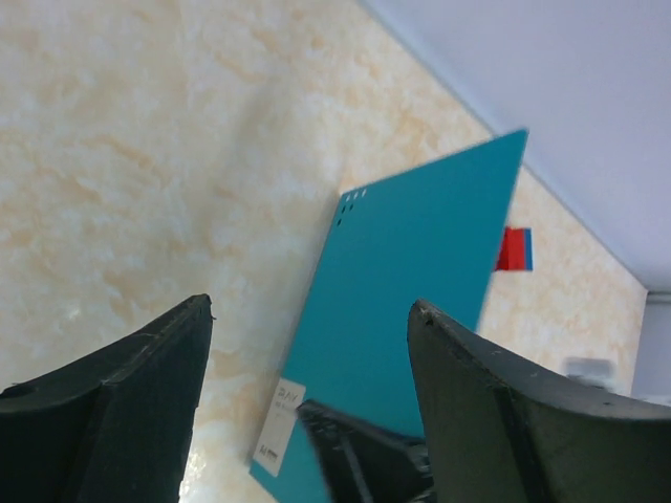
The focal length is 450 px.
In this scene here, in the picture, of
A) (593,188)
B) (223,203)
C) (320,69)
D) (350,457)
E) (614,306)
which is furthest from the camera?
(614,306)

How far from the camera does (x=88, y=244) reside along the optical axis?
14.79 inches

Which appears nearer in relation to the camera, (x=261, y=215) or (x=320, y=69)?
(x=261, y=215)

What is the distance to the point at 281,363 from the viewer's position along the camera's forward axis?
47.1 cm

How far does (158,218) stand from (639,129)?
1.989ft

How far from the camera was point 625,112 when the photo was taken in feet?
1.945

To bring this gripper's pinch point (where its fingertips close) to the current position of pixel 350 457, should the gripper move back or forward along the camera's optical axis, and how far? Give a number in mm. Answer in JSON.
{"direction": "forward", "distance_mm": 111}

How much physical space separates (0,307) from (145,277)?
113 millimetres

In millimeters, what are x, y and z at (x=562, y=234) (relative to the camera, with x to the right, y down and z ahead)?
(383, -29, 792)

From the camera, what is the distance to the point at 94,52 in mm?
389

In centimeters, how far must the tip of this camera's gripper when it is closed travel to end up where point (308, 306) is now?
32.2

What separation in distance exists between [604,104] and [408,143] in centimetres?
24.9

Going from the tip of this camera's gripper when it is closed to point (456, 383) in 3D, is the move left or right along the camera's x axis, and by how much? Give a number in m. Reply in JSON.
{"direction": "right", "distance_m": 0.036}

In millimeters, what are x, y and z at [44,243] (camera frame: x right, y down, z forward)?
(-241, -6, 356)

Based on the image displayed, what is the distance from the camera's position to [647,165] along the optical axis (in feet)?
2.175

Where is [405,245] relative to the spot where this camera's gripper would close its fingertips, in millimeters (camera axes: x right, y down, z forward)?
(67, -24, 231)

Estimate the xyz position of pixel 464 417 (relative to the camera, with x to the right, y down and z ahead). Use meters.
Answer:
(0.027, 0.035, 0.096)

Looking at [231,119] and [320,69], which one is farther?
[320,69]

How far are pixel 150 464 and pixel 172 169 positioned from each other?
37.0 centimetres

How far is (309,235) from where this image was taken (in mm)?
504

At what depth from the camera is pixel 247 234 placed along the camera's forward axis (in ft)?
1.514

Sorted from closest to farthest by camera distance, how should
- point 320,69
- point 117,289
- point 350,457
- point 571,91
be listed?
point 350,457, point 117,289, point 320,69, point 571,91

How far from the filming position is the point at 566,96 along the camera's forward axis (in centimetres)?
60.3

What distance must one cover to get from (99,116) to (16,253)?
0.448ft

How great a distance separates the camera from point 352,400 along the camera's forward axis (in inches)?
13.32

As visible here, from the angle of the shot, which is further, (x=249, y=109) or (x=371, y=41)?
(x=371, y=41)

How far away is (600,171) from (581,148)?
0.195 ft
